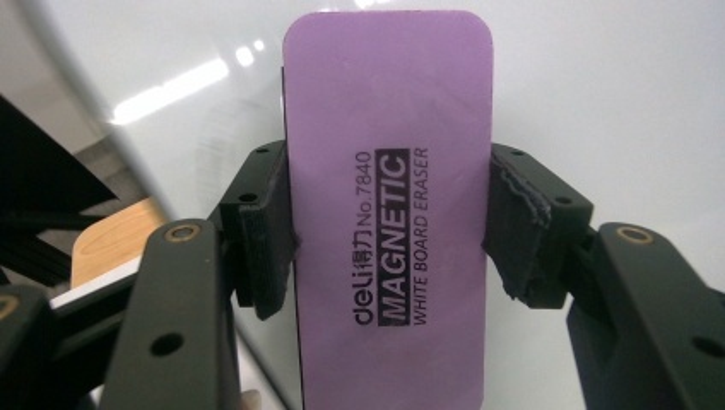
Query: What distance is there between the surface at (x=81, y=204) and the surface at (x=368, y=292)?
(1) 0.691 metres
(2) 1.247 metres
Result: (2) 1.247 metres
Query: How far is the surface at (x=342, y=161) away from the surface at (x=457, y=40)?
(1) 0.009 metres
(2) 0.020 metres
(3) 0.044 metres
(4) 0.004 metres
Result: (3) 0.044 metres
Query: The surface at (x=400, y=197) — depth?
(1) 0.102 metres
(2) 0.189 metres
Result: (1) 0.102 metres
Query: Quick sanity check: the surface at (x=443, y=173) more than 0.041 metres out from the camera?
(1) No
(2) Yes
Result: (2) Yes
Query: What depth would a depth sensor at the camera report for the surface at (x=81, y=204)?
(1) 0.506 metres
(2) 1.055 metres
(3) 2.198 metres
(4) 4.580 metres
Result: (2) 1.055 metres
